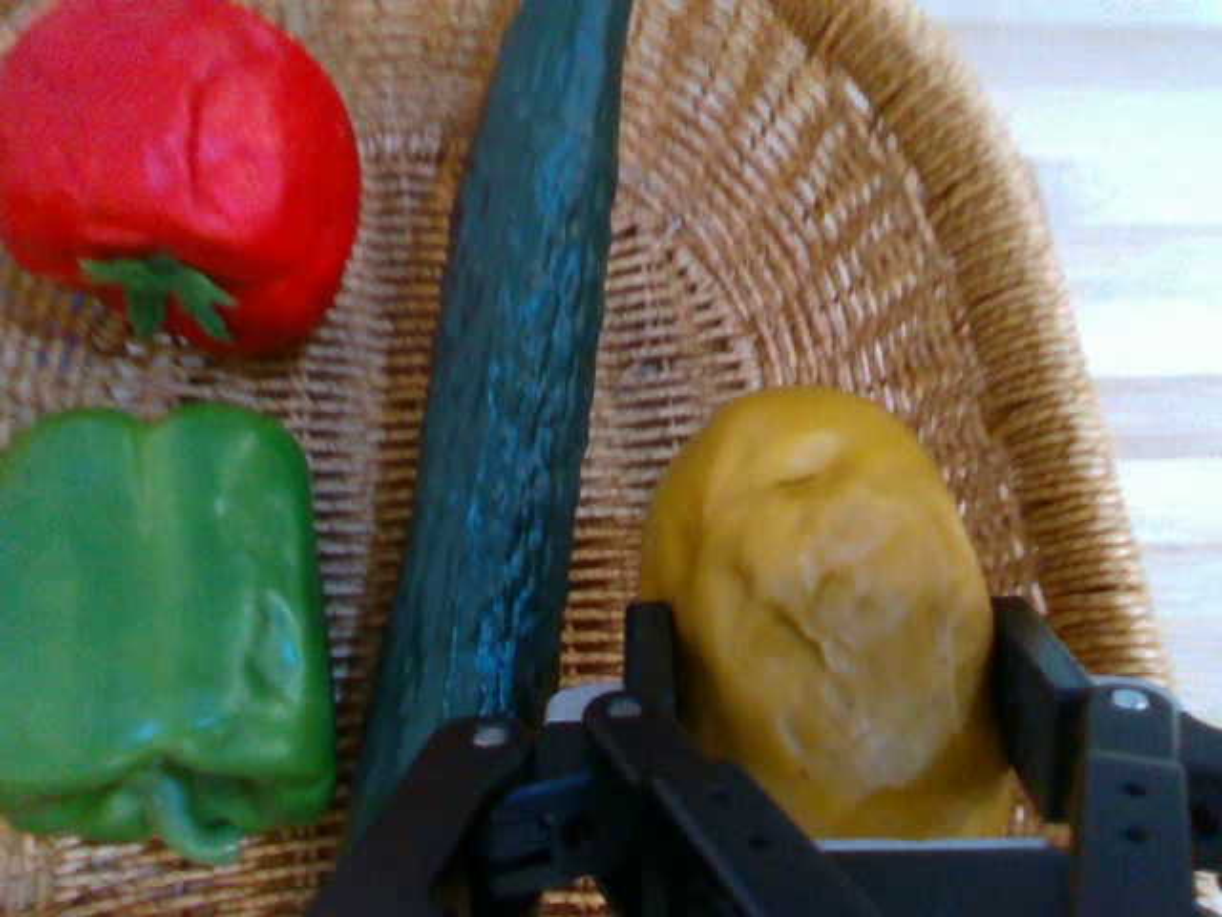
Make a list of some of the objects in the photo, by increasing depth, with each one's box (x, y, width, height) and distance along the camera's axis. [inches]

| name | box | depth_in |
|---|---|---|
| green bell pepper | [0, 405, 336, 459] | 7.9 |
| green cucumber | [351, 0, 281, 841] | 8.9 |
| red tomato | [0, 0, 361, 353] | 9.3 |
| brown wicker basket | [0, 0, 1167, 917] | 11.6 |

